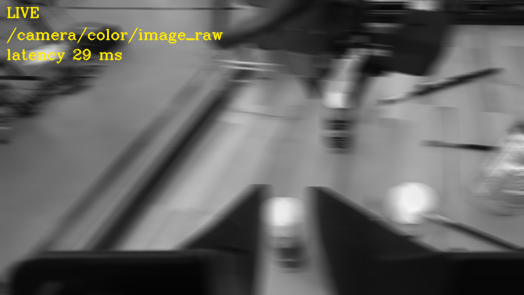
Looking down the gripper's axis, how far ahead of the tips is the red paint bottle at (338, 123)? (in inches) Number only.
8.7

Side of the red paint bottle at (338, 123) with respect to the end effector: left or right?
right

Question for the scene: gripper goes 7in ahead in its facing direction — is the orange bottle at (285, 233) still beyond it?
no

